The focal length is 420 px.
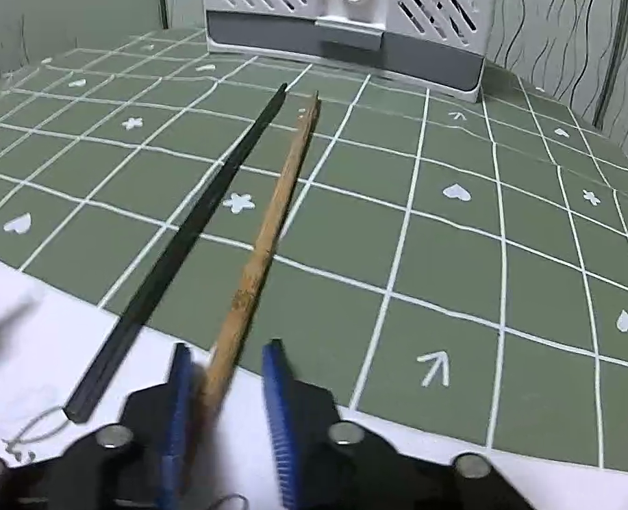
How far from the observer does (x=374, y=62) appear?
312 mm

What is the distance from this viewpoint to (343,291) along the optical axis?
157 mm

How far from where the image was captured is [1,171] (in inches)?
7.71

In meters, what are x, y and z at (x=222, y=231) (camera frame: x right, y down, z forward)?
(-0.038, -0.010, 0.173)

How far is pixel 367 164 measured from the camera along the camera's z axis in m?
0.217

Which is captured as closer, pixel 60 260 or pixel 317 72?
pixel 60 260

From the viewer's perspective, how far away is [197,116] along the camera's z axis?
0.244 meters

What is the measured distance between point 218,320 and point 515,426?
110 millimetres

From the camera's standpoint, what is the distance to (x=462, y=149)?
24.2 centimetres

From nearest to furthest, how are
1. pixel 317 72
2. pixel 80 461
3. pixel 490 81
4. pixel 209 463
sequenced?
pixel 80 461, pixel 209 463, pixel 317 72, pixel 490 81

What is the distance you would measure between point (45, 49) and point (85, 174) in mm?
665

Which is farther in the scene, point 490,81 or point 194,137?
point 490,81

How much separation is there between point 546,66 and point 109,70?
0.589 meters

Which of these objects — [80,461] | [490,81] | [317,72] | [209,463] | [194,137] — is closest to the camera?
[80,461]

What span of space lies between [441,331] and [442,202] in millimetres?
75

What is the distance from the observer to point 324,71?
315mm

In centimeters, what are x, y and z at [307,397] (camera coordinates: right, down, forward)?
(-0.1, 3.4, 9.7)

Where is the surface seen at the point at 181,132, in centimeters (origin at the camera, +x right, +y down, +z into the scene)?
(-7.5, -7.2, 22.8)

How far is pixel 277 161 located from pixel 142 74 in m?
0.180

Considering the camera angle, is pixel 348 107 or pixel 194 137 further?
pixel 348 107

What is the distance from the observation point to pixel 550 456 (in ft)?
0.373

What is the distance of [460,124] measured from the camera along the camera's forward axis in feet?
0.878

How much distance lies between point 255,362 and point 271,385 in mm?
28
